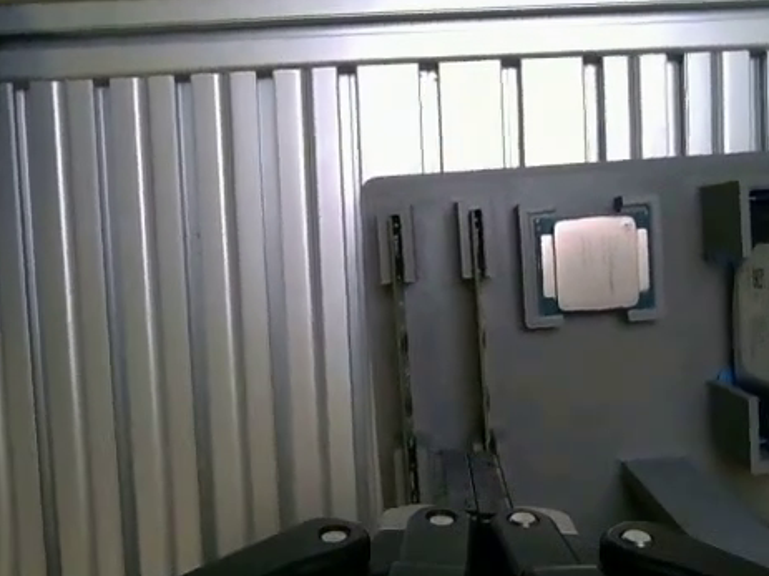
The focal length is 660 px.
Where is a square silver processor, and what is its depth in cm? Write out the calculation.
Position in the image: (597, 248)
Opposite edges: (597, 218), (601, 309)
Size in the image = sqrt((601 - 597)^2 + (309 - 218)^2) = 91 px
Actual size: about 4.2 cm
Distance = focal length * actual size / size in the image = 660 * 4.2 / 91 = 30.5 cm
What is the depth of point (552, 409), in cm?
31.2
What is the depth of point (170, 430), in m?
0.324
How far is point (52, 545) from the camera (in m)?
0.328
